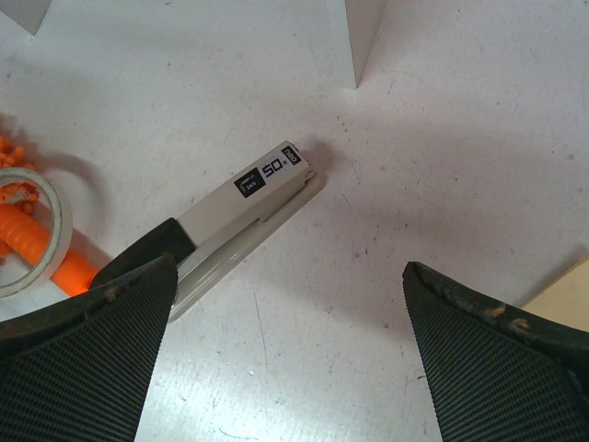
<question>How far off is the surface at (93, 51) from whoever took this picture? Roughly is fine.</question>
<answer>32 centimetres</answer>
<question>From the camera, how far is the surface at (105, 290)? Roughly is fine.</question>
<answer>10 centimetres</answer>
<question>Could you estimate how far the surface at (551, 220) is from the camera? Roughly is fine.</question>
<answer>20 centimetres</answer>
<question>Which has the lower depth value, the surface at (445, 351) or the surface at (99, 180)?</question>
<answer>the surface at (445, 351)</answer>
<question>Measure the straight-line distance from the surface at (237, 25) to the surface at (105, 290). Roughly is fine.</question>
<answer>26 centimetres</answer>
